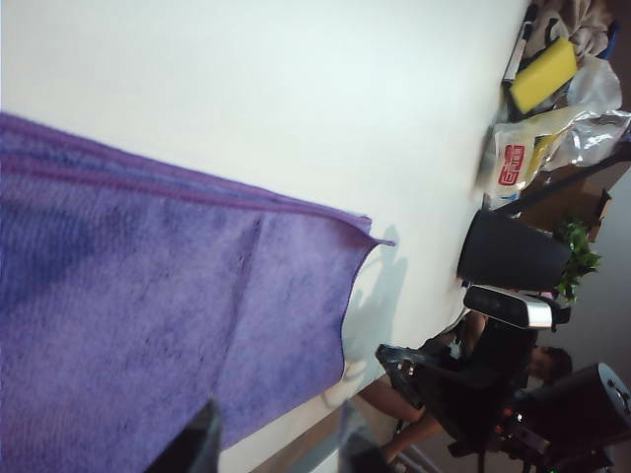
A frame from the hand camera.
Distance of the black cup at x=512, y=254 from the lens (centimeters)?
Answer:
Roughly 82.2 cm.
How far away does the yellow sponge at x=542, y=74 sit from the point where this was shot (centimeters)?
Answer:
Roughly 69.8 cm.
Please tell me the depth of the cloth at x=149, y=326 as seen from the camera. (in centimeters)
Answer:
Roughly 18.5 cm.
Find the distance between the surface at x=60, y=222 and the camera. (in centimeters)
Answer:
Roughly 13.8 cm.
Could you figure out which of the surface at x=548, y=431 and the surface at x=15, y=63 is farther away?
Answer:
The surface at x=548, y=431.
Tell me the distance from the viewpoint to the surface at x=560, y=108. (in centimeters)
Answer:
Roughly 72.8 cm.
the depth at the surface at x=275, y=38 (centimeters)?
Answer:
Roughly 20.6 cm.
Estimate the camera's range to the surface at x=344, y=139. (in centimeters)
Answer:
Roughly 29.5 cm.
